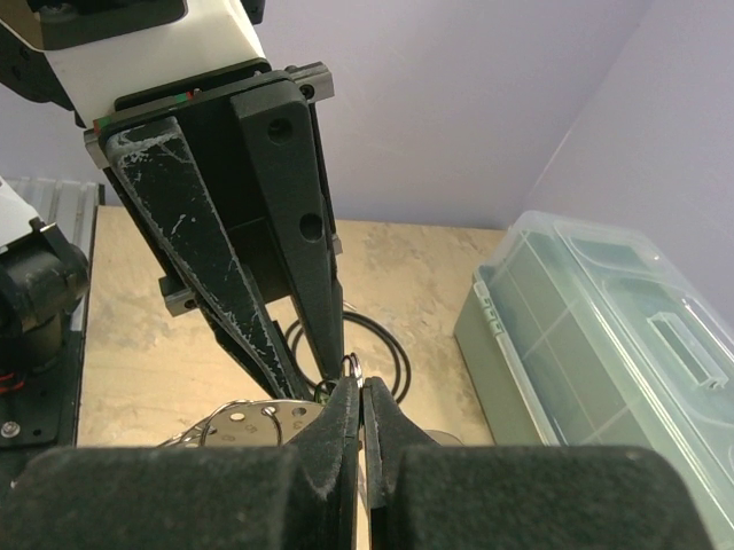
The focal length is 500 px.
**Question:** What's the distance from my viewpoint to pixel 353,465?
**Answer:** Around 8 cm.

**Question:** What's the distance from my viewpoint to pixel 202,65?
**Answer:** Around 15 cm.

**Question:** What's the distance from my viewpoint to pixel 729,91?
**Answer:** Around 64 cm.

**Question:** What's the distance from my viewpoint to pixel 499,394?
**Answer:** Around 56 cm.

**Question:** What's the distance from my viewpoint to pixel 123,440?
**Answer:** Around 47 cm.

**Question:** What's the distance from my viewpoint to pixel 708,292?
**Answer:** Around 66 cm.

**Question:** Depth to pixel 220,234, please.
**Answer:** Around 16 cm.

